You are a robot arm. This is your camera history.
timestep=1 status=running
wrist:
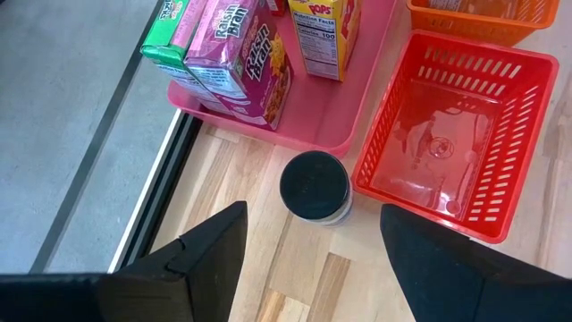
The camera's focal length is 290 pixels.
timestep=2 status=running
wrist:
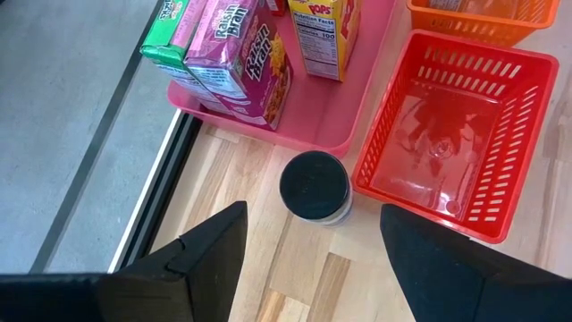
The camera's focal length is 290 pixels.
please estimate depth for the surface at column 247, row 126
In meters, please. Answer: 0.279 metres
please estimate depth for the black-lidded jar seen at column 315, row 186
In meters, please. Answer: 0.183 metres
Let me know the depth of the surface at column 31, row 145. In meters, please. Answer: 1.531 metres
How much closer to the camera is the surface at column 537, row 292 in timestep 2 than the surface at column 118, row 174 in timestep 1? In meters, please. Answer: 1.199 metres
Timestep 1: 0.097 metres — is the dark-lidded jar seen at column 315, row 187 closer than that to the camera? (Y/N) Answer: N
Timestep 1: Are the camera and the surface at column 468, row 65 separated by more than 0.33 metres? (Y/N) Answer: N
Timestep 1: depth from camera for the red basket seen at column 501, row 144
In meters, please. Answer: 0.246 metres
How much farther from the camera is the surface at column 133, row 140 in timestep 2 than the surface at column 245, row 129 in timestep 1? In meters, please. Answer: 1.072 metres
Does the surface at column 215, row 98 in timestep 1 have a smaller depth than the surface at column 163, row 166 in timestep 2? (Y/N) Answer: Y
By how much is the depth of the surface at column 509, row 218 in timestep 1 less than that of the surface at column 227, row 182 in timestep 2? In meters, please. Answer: 0.122 metres
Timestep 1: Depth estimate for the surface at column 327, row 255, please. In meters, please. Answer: 0.279 metres
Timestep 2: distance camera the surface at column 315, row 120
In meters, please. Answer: 0.314 metres
